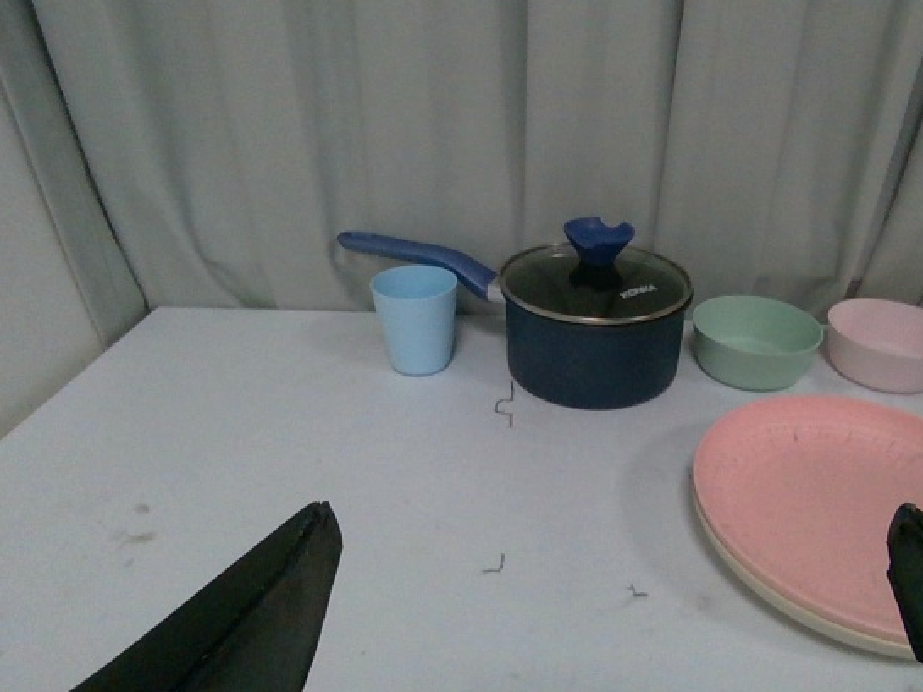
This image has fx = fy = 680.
Suppose you drive the end effector forward by 670 mm. Would you still come up short of the pink plate at (803, 479)? Yes or no? Answer: No.
does the gripper need to shift right to line up with the pink plate at (803, 479)
Yes or no? Answer: Yes.
